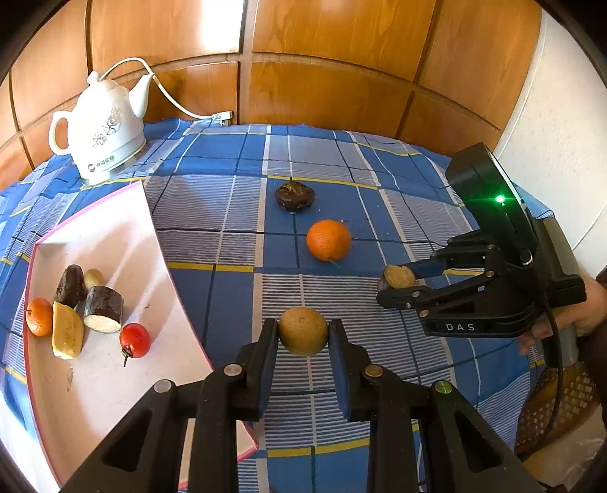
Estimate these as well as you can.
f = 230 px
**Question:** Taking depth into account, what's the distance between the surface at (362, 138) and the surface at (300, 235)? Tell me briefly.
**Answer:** It's about 33.4 centimeters.

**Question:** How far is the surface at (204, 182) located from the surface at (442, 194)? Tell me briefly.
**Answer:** About 40.7 centimeters, straight-line.

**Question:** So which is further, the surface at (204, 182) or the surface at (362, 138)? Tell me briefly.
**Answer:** The surface at (362, 138).

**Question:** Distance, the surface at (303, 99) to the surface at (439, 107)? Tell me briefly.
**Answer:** The distance is about 35.1 centimeters.

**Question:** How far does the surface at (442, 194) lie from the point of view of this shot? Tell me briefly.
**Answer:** The camera is 36.9 centimeters from the surface at (442, 194).

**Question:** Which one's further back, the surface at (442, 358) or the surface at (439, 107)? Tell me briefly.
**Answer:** the surface at (439, 107)

